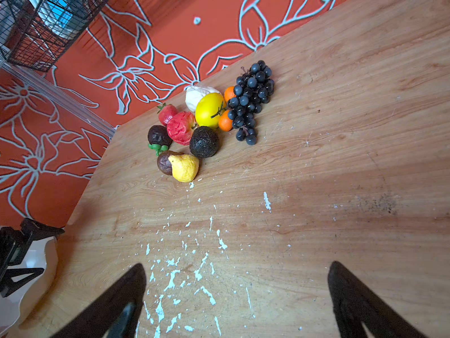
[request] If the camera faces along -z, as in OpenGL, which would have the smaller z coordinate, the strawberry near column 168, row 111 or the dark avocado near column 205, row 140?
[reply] the strawberry
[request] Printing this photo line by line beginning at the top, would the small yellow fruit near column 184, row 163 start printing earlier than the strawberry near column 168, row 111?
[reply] no
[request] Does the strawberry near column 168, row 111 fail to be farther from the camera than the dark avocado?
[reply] no
